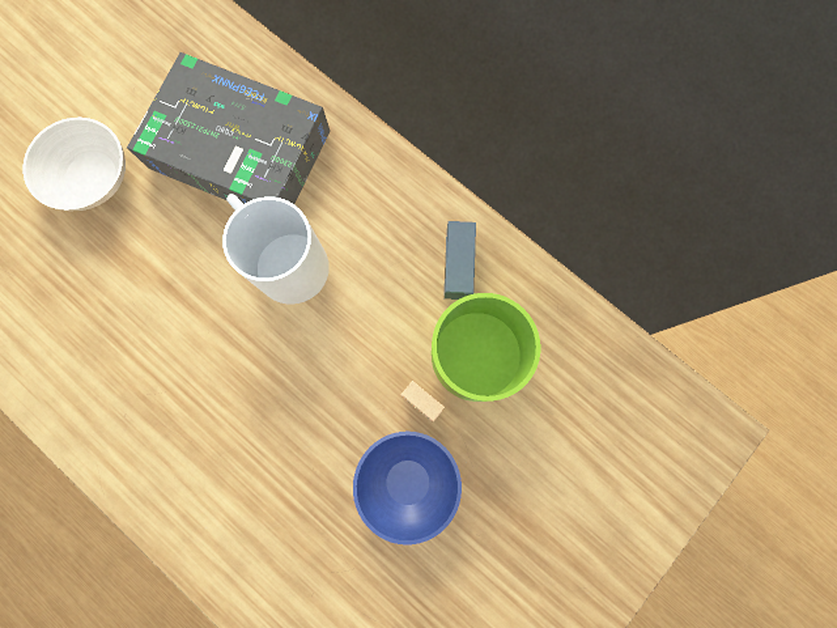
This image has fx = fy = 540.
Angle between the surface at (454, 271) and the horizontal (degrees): 1
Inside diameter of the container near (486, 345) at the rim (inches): 4
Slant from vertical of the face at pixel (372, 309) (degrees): 90
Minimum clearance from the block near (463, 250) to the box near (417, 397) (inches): 4
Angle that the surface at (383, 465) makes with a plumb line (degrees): 55
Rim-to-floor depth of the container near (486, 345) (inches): 3
